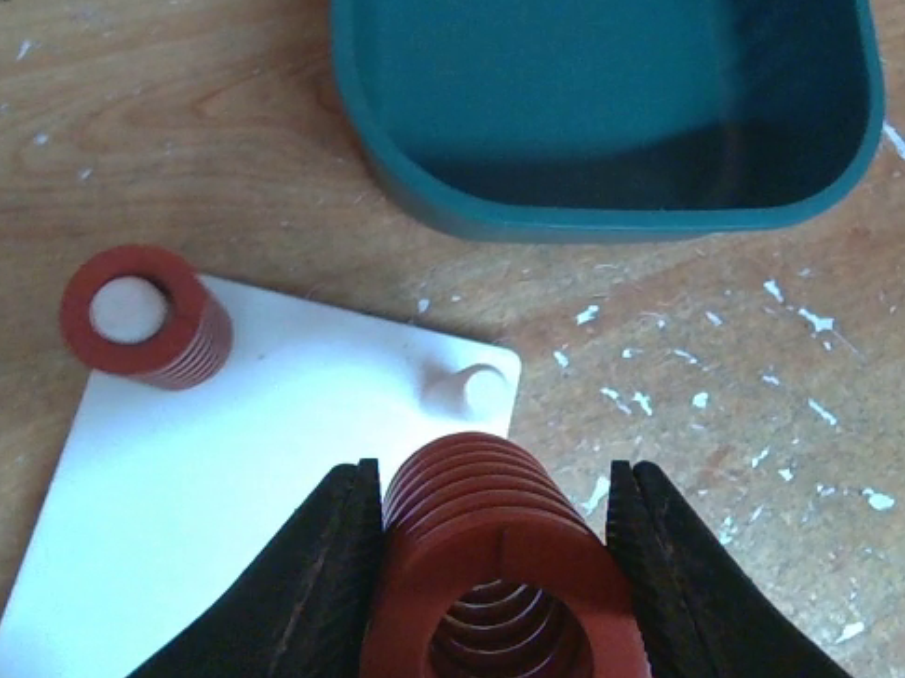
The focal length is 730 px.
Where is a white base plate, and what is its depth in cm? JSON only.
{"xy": [237, 515], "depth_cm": 20.0}
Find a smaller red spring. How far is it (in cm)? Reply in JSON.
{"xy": [146, 317], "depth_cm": 15.5}
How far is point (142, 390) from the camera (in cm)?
20.3
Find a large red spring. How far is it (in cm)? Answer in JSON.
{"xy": [486, 535], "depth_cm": 8.2}
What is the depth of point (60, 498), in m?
0.19
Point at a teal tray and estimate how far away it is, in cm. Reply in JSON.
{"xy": [593, 190], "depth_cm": 25.9}
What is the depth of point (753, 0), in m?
0.27
